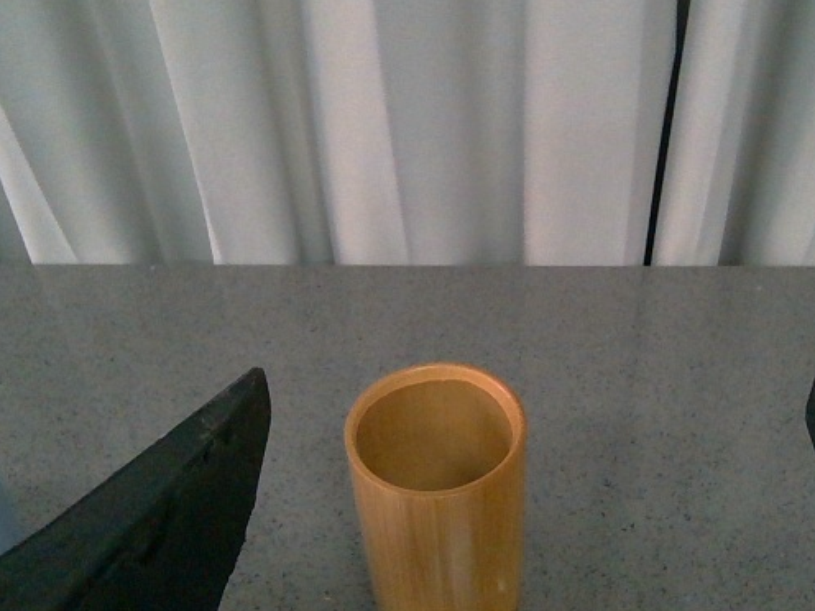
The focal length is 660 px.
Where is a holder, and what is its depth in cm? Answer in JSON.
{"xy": [436, 495], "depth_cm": 26.3}
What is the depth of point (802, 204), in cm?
63.4
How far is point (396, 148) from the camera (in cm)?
59.9
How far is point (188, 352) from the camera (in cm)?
55.9
